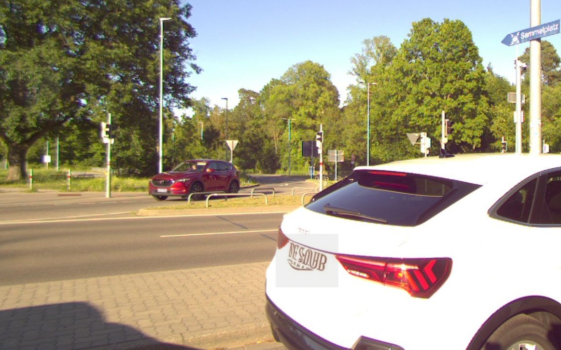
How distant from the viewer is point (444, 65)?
2394 inches

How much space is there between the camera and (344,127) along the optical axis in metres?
76.6

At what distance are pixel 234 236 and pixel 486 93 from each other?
74805 mm

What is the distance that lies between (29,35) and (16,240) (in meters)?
25.7

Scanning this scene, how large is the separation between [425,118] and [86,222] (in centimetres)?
5400

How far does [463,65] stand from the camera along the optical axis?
188ft

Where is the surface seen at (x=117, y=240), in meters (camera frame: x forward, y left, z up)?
(8.69, 2.72, -1.06)

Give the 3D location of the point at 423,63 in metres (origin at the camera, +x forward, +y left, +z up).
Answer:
(60.18, -18.84, 14.09)

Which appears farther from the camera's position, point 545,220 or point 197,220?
point 197,220

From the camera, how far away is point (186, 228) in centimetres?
1004

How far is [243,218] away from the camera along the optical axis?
38.7ft

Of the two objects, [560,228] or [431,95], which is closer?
[560,228]

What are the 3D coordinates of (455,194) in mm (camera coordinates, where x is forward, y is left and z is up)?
(2335, -893, -97)

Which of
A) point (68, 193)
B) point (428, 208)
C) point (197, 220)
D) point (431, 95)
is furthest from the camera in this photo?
point (431, 95)

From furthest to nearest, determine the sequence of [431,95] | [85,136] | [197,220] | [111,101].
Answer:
[431,95]
[85,136]
[111,101]
[197,220]

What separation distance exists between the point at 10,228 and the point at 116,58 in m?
19.8

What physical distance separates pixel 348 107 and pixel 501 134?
2339cm

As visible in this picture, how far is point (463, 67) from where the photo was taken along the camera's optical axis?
6060 cm

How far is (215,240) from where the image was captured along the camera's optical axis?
28.3ft

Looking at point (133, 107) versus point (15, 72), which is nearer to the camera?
point (15, 72)

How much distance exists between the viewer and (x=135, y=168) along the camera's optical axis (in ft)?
149

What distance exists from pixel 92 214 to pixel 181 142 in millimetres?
30936

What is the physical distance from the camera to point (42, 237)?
906 centimetres
